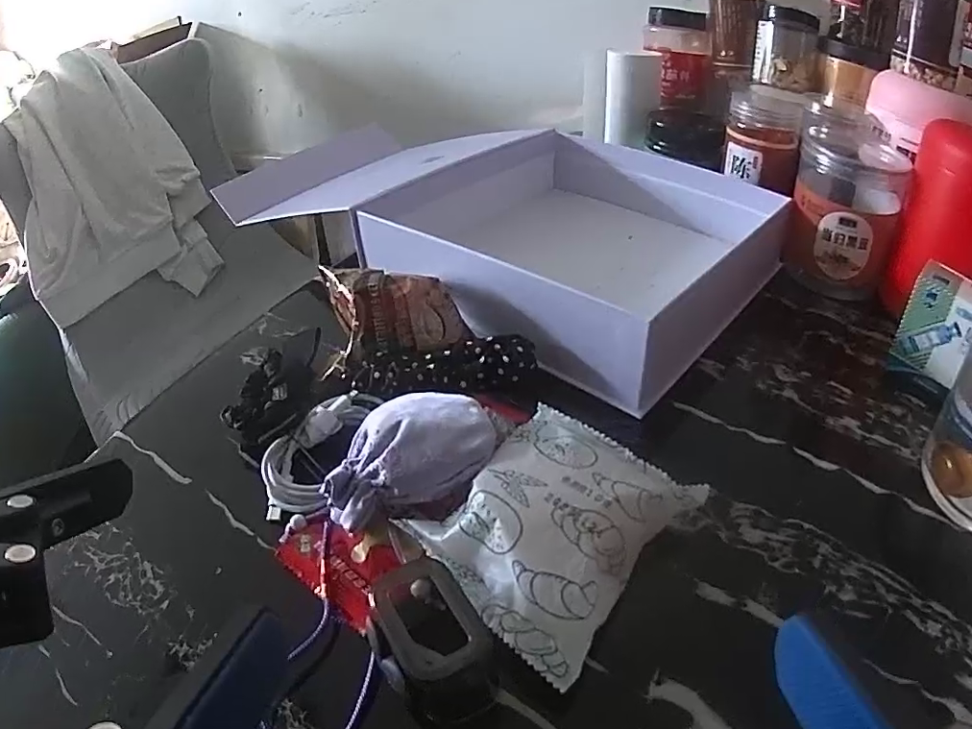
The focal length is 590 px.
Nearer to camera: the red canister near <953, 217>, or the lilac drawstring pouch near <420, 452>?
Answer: The lilac drawstring pouch is nearer the lens.
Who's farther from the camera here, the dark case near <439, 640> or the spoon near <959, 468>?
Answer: My answer is the spoon.
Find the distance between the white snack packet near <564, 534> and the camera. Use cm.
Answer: 20.5 cm.
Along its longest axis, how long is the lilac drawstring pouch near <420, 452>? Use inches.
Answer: around 2.9 in
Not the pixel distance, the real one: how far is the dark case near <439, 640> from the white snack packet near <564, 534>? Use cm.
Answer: It comes to 5.7 cm.
